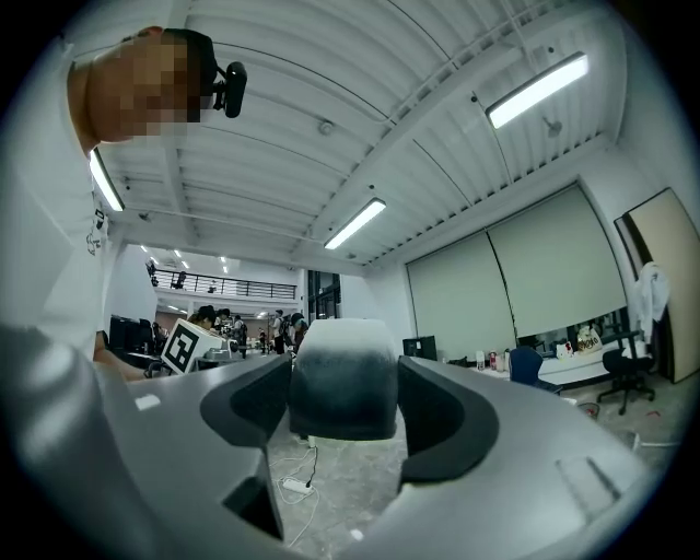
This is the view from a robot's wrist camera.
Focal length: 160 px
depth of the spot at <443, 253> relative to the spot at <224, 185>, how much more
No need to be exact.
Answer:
1.4 m
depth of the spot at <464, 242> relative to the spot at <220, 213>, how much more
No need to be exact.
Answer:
0.6 m
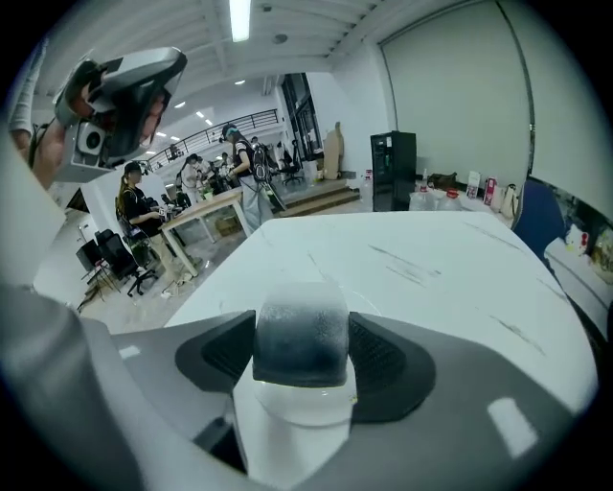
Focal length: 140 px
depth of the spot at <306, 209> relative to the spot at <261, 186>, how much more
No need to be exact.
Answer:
0.8 m
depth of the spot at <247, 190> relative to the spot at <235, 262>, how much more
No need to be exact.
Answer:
1.4 m
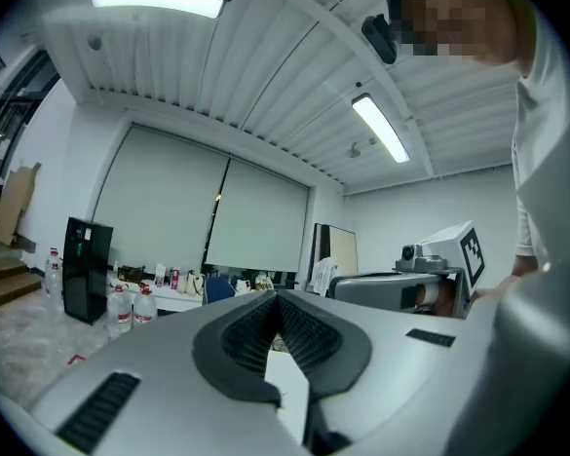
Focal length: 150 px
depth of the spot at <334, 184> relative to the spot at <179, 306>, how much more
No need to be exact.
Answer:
1.7 m
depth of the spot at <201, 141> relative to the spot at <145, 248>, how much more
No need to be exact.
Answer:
0.4 m
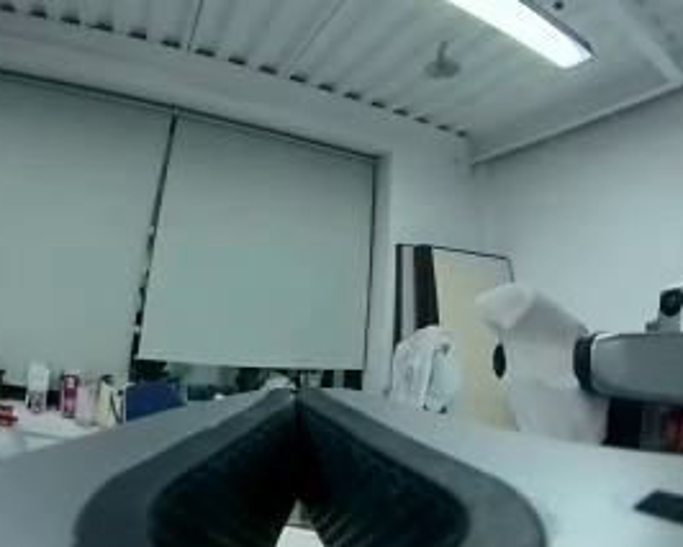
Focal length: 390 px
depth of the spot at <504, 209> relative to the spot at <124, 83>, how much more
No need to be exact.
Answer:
1.3 m
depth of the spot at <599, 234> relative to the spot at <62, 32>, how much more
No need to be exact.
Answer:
0.8 m
